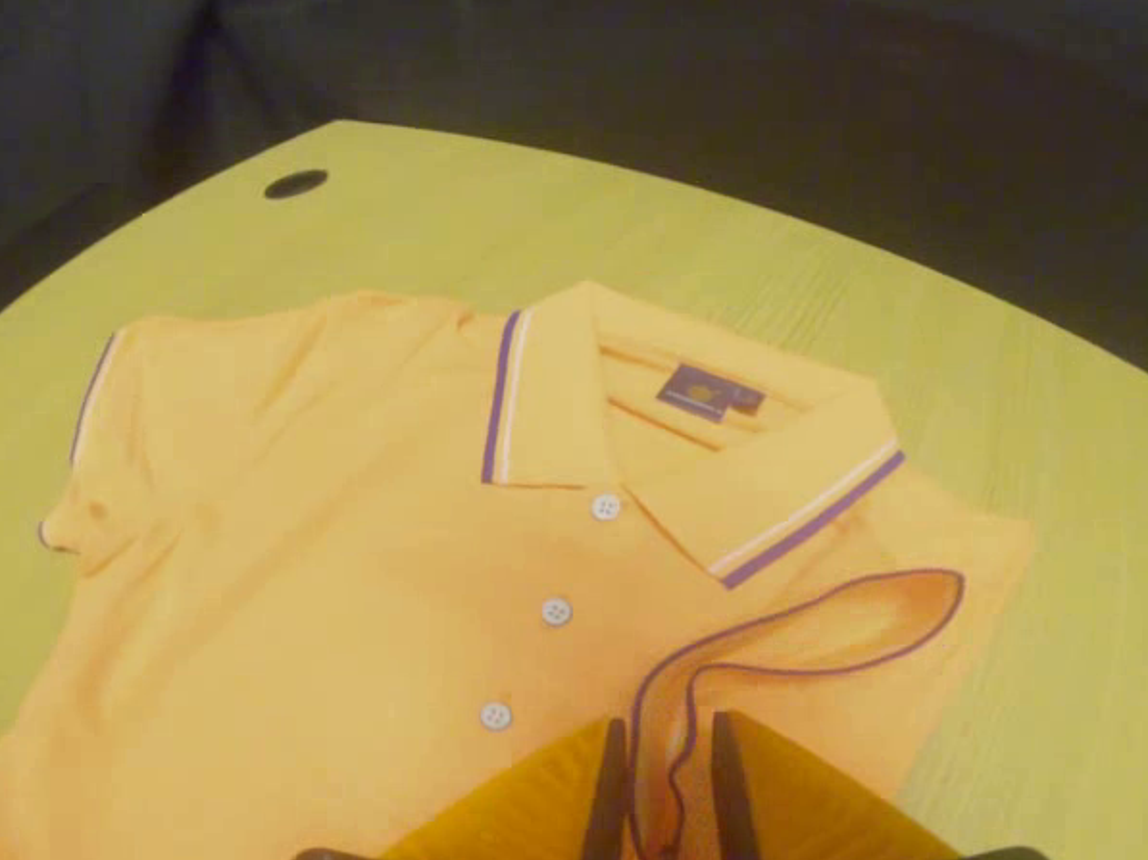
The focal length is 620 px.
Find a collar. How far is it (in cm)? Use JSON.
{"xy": [754, 495], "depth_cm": 22.4}
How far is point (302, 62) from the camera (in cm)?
47.3
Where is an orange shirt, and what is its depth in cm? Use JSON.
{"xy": [456, 528], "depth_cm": 19.9}
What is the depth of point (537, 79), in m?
0.409
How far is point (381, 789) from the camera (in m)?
0.135
